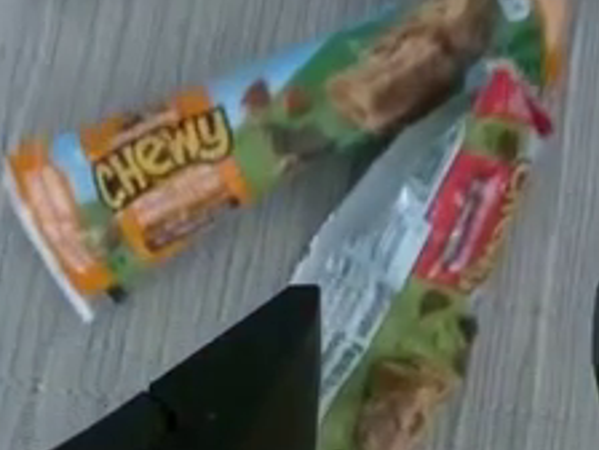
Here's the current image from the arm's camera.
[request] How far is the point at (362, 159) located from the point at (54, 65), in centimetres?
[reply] Around 8.0 cm, point to point.
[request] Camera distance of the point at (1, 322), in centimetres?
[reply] 20.8 cm, roughly.
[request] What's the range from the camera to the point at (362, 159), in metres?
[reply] The depth is 0.215 m.
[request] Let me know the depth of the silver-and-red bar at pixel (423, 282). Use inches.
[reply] 7.7 in.
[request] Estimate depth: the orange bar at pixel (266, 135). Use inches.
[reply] 7.6 in or so.
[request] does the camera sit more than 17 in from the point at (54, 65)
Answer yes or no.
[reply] no
